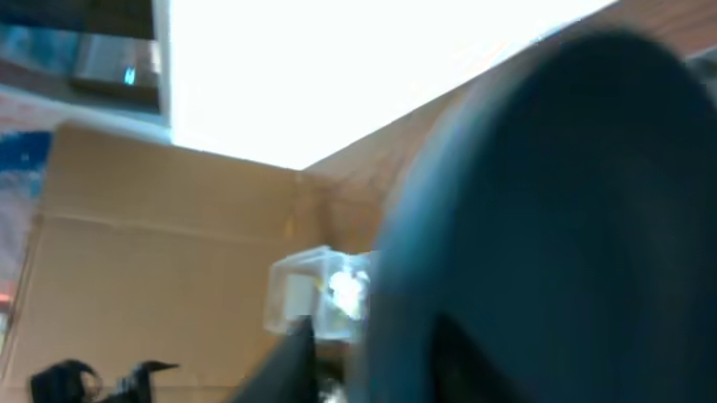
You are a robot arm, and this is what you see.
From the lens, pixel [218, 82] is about 67.5 centimeters away.
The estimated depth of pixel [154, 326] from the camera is 106.4 centimeters.
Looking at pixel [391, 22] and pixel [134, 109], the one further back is pixel [134, 109].
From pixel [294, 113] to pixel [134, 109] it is 54.1 centimeters.
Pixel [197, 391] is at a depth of 108.8 centimeters.
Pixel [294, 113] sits 77.6 centimeters from the camera.
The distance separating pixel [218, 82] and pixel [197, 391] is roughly 80.9 centimeters.
